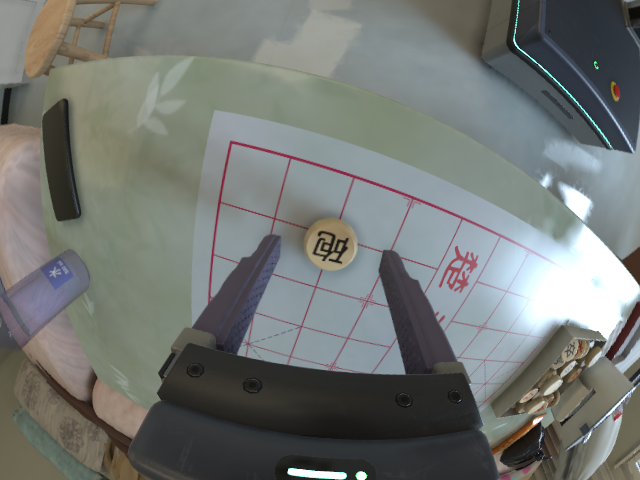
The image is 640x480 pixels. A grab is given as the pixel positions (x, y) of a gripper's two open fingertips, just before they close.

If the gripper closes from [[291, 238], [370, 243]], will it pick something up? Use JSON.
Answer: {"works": true}

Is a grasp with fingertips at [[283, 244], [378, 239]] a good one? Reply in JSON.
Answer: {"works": true}

